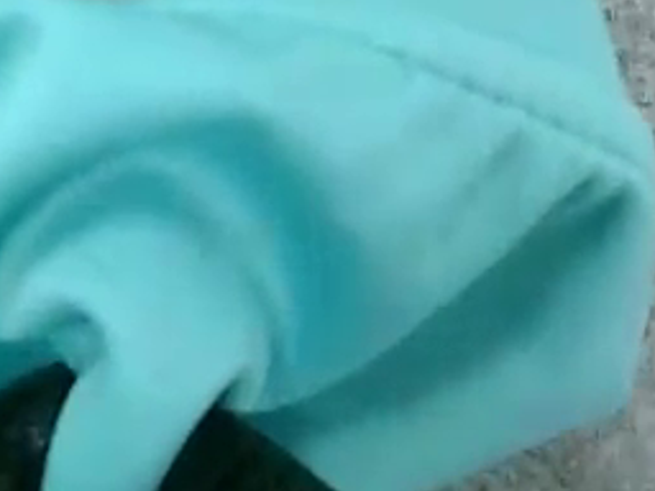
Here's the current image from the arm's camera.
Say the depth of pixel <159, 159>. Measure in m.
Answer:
0.122 metres
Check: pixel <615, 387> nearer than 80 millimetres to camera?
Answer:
No
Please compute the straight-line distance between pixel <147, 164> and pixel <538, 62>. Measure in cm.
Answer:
4.7 centimetres
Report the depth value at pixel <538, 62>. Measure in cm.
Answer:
13.6 centimetres
